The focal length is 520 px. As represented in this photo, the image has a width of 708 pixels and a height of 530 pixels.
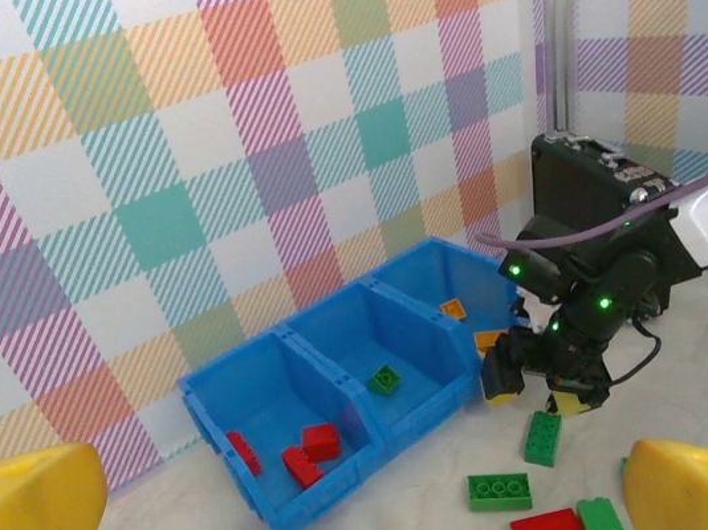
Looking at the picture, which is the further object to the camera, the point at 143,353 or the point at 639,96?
the point at 639,96

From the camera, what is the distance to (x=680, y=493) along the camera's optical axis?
7.7cm

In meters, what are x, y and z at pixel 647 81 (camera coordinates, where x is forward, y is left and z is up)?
(0.835, -0.475, 0.297)

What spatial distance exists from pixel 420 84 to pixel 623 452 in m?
0.57

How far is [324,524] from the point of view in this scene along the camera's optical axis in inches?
22.62

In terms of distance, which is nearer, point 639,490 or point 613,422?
point 639,490

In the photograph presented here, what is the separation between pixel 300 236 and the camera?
2.486 feet

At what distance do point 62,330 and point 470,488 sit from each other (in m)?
0.50

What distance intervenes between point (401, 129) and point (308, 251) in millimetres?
236

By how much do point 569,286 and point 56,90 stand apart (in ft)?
1.81

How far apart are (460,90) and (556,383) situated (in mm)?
519

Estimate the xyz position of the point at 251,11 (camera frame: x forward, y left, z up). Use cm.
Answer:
(62.9, 12.3, 30.5)

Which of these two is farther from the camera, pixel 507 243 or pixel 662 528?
pixel 507 243

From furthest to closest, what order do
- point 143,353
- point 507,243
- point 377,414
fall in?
point 143,353
point 377,414
point 507,243

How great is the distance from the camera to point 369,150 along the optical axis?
78.1cm

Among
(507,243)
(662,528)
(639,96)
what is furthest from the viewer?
(639,96)

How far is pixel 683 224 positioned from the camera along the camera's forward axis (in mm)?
389

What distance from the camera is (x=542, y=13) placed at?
88.9 centimetres

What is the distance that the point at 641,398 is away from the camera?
2.061 feet

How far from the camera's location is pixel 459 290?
853 millimetres

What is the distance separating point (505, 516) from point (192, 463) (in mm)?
411

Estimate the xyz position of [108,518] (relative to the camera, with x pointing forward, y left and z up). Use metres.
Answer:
(0.646, 0.310, -0.320)

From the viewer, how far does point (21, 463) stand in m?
0.08
